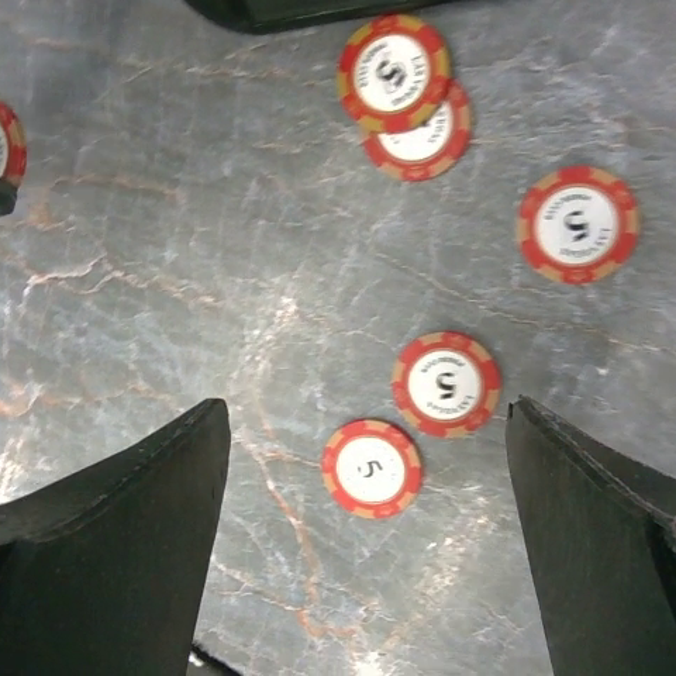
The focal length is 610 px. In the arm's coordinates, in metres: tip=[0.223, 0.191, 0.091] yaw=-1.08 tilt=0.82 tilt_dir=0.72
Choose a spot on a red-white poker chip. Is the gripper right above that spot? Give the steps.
Red-white poker chip: at (369, 458)
Going straight down, the gripper lands at: (418, 364)
Error right in the picture ≈ -0.019 m
Error up in the picture ≈ -0.038 m
Picture right, in the arm's axes = (cos(yaw), sin(yaw)) = (cos(-1.08), sin(-1.08)) = (0.471, -0.882)
Picture up, in the arm's axes = (-sin(yaw), cos(yaw)) = (0.882, 0.471)
Move = error right * picture right + error up * picture up = -0.019 * (0.471, -0.882) + (-0.038) * (0.882, 0.471) = (-0.042, -0.001) m
New position = tip + move = (0.223, 0.191) + (-0.042, -0.001) = (0.181, 0.190) m
Distance to move = sqrt((-0.042)^2 + (-0.001)^2) = 0.042 m
Lined up (within 0.02 m)? 0.042 >= 0.02, so no
